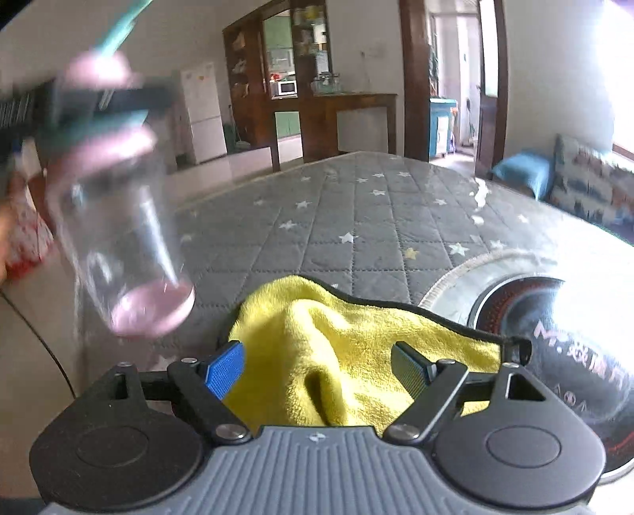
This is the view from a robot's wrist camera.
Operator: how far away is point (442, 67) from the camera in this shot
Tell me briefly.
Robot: That's 3.13 m.
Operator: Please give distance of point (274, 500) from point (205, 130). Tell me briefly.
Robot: The distance is about 4.42 m.
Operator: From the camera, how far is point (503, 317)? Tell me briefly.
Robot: Roughly 0.26 m from the viewpoint.
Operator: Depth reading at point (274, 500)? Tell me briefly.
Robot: 0.04 m from the camera.
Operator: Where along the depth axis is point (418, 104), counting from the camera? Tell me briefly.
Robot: Somewhere near 2.16 m.
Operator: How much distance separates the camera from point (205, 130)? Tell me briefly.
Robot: 3.60 m or so.
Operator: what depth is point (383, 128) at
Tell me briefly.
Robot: 2.46 m, roughly.
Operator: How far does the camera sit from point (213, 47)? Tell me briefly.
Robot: It's about 3.38 m away.
